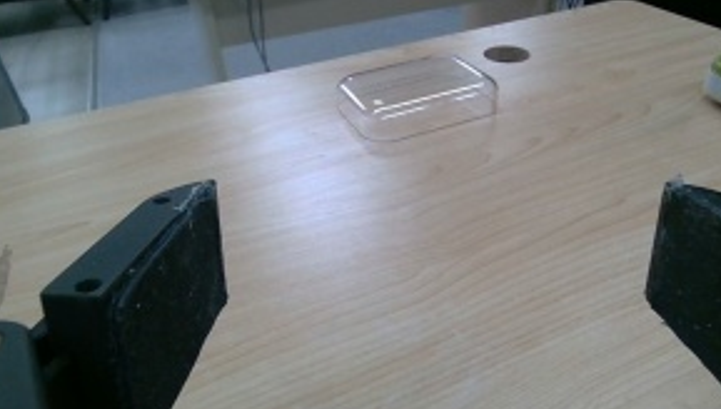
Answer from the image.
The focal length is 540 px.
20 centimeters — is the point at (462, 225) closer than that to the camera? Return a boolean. False
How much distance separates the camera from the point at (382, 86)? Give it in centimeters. I'd say 59 centimeters.
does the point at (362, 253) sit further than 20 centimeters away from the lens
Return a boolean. True
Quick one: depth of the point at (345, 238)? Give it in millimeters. I'd say 399 millimeters.
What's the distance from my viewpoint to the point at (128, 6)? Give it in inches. 120 inches, roughly.
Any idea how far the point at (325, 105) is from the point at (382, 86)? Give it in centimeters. About 7 centimeters apart.
